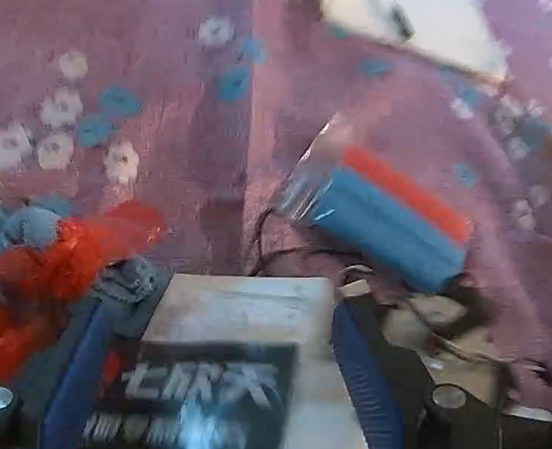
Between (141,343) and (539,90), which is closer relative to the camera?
(141,343)

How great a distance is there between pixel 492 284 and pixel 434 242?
0.057 metres

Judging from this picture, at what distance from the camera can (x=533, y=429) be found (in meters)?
0.073

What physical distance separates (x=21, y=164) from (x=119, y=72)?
0.265ft

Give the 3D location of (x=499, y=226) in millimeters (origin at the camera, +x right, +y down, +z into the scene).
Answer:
(142, 4, 266)

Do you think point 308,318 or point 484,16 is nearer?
point 308,318

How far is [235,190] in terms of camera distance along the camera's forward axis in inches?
8.74

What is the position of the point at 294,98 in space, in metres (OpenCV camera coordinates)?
(0.012, -0.074, 0.266)

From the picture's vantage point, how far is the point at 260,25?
0.288 m

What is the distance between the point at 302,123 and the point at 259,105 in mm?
27

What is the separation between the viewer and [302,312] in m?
0.159

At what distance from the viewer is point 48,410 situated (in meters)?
0.069

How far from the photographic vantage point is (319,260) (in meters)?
0.216

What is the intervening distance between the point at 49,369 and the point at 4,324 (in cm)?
8.0

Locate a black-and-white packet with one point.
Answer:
(216,400)

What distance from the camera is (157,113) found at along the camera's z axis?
0.769 feet

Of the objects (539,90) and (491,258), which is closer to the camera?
(491,258)

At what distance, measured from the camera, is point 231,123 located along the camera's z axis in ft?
0.795

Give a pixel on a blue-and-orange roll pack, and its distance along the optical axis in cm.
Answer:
[381,215], 22.0 cm
